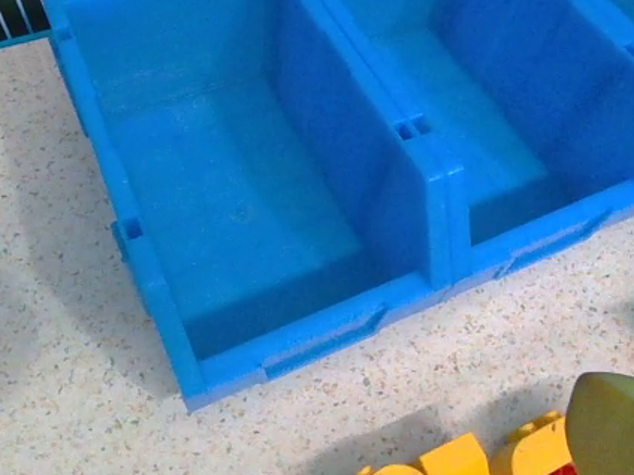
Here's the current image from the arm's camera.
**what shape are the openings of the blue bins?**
they're roughly rectangular.

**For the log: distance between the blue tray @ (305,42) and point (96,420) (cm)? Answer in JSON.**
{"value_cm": 25.2}

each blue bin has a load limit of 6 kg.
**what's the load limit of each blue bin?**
each blue bin has a load limit of 6 kg.

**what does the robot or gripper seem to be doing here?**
it looks like it may be sorting or placing the yellow pieces into bins, though that isn't certain from this one view.

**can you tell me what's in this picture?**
two empty blue plastic bins sit side by side on a pale speckled surface, with some yellow pieces and part of an olive-green object at the bottom edge.

